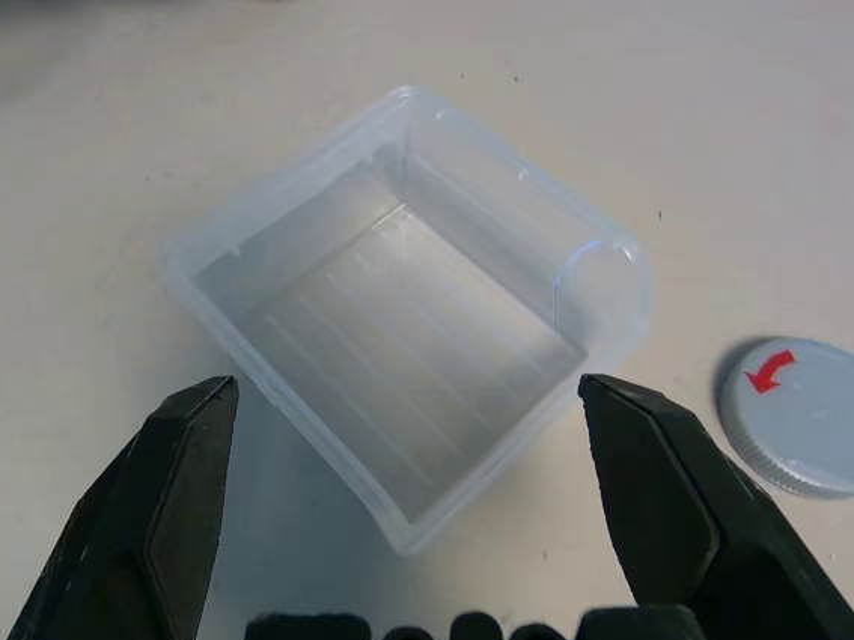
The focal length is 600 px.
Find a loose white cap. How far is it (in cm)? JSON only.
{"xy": [793, 416], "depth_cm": 17.2}
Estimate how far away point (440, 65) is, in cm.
26.8
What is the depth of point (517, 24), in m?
0.279
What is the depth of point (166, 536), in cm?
8.7
